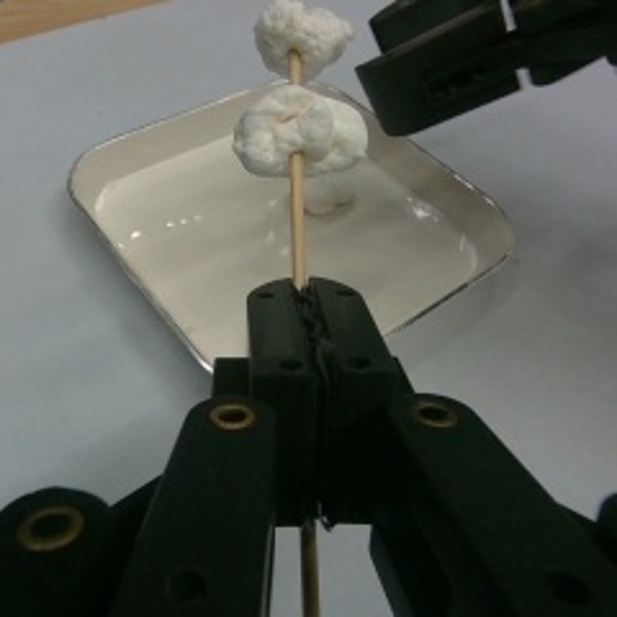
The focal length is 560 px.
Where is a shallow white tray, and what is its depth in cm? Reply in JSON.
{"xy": [188, 214], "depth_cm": 25.2}
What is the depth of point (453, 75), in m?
0.15
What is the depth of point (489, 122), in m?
0.31
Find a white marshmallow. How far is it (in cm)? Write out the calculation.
Position in the image: (296, 122)
Opposite edges: (237, 131), (366, 131)
Size in the image = 366 - 237 = 129 px
Actual size ≈ 2.3 cm
Depth = focal length × actual size / size in the image = 560 × 2.3 / 129 = 10.0 cm
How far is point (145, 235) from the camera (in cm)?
24.3
